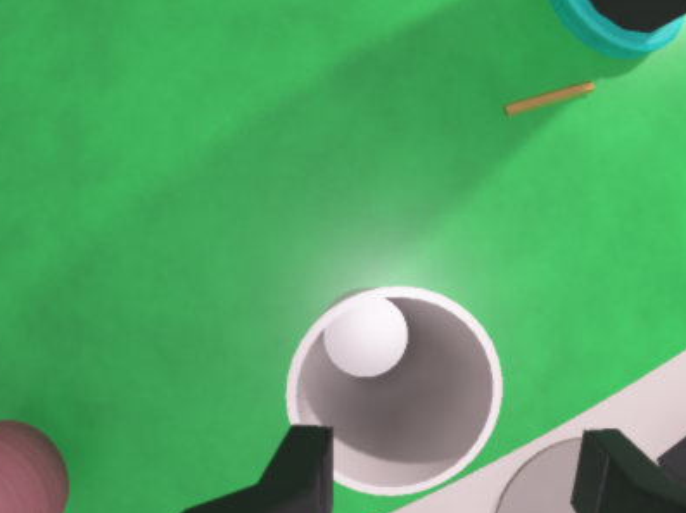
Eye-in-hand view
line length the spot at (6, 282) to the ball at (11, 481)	11.0 centimeters.
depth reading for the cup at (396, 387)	24.7 centimeters.
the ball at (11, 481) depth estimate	21.0 centimeters.
